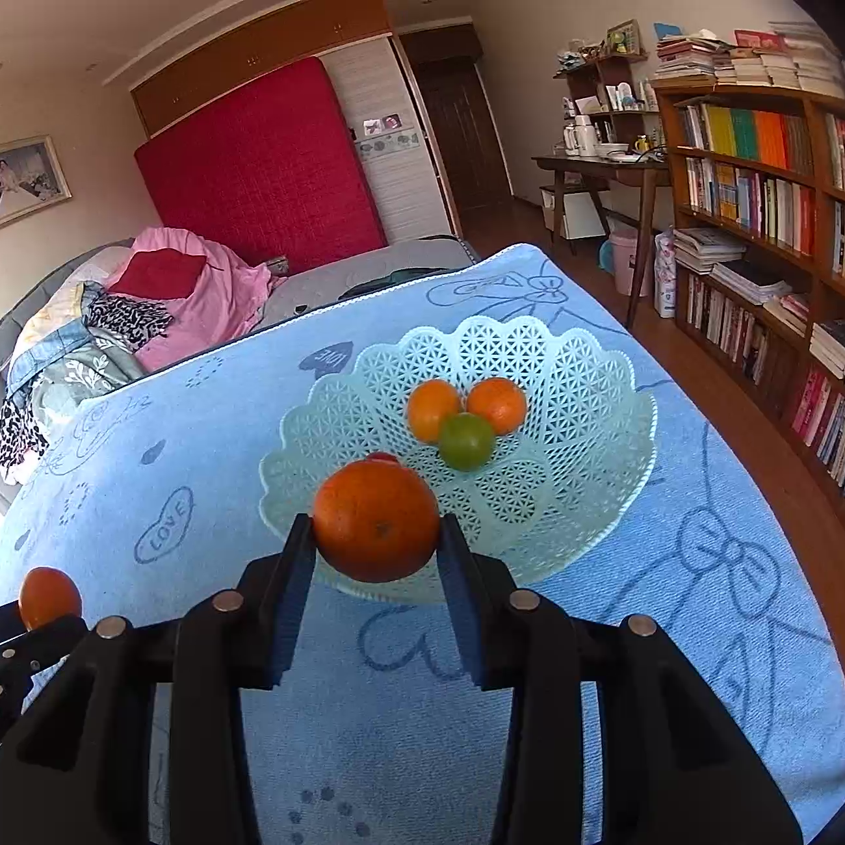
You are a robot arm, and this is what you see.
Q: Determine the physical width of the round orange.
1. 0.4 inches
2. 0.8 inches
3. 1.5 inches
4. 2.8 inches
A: 3
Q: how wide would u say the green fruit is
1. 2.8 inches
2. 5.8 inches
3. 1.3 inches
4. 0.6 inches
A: 3
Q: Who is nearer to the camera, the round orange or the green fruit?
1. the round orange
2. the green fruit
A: 1
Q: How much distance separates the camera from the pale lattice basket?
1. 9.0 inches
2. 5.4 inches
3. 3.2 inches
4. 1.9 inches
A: 1
